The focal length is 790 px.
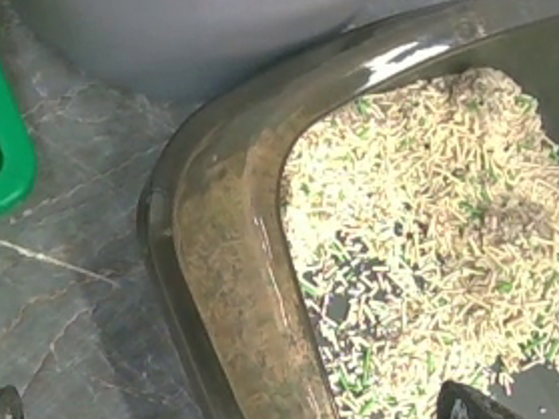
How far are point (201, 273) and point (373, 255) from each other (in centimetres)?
12.6

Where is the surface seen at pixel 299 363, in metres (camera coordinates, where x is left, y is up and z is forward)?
(-0.007, -0.052, 0.263)

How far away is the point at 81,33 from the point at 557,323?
268mm

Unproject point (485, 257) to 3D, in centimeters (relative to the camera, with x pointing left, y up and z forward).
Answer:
(-10.1, -2.4, 39.3)

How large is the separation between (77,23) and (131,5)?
4.0 cm

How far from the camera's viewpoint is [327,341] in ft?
1.190

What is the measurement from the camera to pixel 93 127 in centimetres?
36.2

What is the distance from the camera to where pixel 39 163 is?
13.78 inches

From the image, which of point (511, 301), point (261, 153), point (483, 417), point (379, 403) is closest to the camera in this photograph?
point (483, 417)

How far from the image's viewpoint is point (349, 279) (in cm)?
37.3

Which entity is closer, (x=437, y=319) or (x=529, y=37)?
(x=437, y=319)

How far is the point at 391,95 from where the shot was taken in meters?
0.397

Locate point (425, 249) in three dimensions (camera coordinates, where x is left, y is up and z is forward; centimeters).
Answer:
(-7.1, -2.0, 38.8)

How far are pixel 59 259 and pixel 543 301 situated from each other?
0.239 metres

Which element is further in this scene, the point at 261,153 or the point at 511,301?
the point at 511,301

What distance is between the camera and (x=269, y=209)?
0.264 meters

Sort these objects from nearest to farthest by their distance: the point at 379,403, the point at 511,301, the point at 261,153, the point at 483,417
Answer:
the point at 483,417
the point at 261,153
the point at 379,403
the point at 511,301

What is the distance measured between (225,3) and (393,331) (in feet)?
0.554

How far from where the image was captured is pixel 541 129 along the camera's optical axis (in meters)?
0.428

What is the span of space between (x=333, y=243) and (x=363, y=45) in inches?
4.41

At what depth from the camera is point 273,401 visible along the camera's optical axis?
26.6cm

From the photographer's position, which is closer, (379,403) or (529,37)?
(379,403)

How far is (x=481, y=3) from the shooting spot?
304mm
